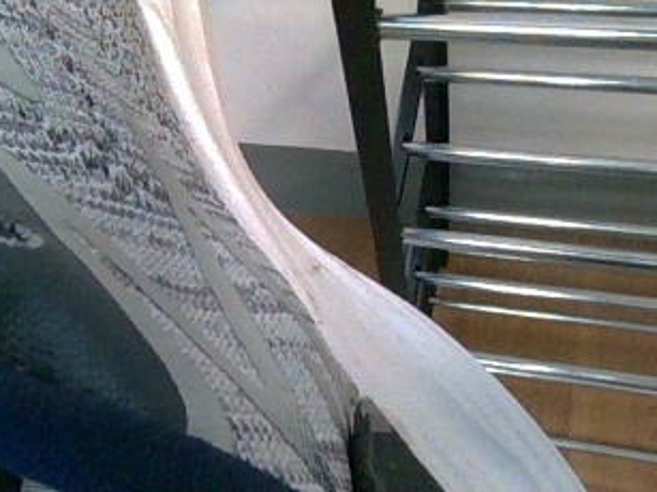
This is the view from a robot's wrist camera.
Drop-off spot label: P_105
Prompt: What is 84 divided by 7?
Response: 84 divided by 7 is 12.

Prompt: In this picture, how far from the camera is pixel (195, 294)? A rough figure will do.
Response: 3 in

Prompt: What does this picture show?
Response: It shows a close-up of a grey knitted sneaker with a white sole, next to a dark-framed rack with shiny metal bars.

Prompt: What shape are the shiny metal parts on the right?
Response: Long, thin, straight rods

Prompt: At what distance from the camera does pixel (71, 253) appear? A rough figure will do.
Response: 3 in

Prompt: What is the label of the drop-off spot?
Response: P_105

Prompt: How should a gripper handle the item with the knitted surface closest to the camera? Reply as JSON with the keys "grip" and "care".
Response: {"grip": "close gently but firmly on a sturdy part", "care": "avoid snagging or stretching the knit fabric"}

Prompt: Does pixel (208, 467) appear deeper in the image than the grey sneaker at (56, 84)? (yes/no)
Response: no

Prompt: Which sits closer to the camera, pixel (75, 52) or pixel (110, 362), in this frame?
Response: pixel (110, 362)

